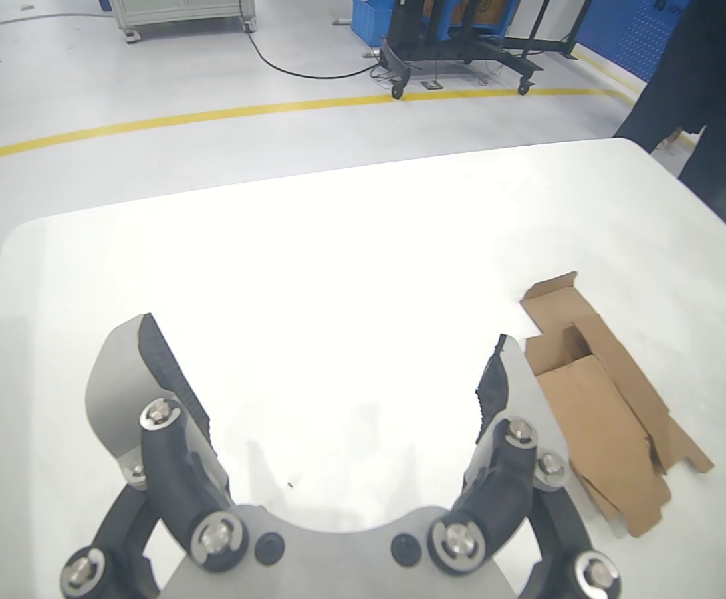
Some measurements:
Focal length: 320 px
Of point x=369, y=516 and point x=622, y=412, which has the smaller depth?
point x=369, y=516
Tell me the distance between point x=352, y=443 and point x=214, y=32.
approx. 3.053 m
How far is point x=54, y=399 from where the picture was taken?
approx. 0.217 m
Q: distance between point x=369, y=516 and point x=622, y=412?
approx. 0.229 m
Between point x=214, y=32 and point x=203, y=377, what's closest to the camera?
point x=203, y=377
Give me the direct distance from point x=203, y=377 to point x=54, y=399.
approx. 0.115 m
Estimate the distance between the camera and point x=352, y=443.
approx. 0.240 m
Quick one: depth of point x=292, y=424?
approx. 0.240 m
